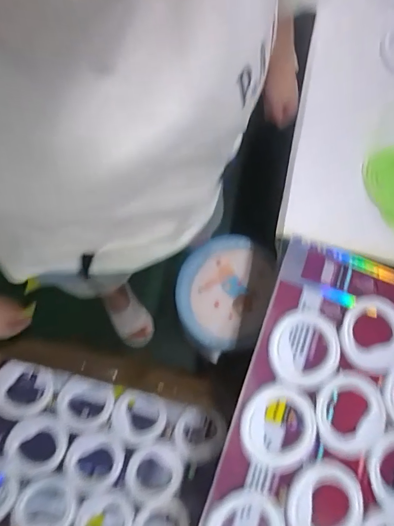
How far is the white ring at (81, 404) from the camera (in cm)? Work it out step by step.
Opposite edges: (55, 403), (114, 403)
Real size: about 14.2 cm
Size in the image = 114 - 55 = 59 px
Focal length: about 370 px
Distance from the camera = focal length * real size / size in the image = 370 * 14.2 / 59 = 89.1 cm
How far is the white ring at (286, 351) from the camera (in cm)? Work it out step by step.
Opposite edges: (305, 309), (305, 390)
Real size: about 14.5 cm
Size in the image = 390 - 309 = 81 px
Distance from the camera = focal length * real size / size in the image = 370 * 14.5 / 81 = 66.2 cm
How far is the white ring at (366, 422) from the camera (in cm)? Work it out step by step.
Opposite edges: (349, 370), (349, 459)
Real size: about 15.9 cm
Size in the image = 459 - 370 = 89 px
Distance from the camera = focal length * real size / size in the image = 370 * 15.9 / 89 = 66.1 cm
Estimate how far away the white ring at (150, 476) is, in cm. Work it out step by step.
Opposite edges: (156, 442), (156, 502)
Real size: about 14.7 cm
Size in the image = 502 - 442 = 60 px
Distance from the camera = focal length * real size / size in the image = 370 * 14.7 / 60 = 90.7 cm
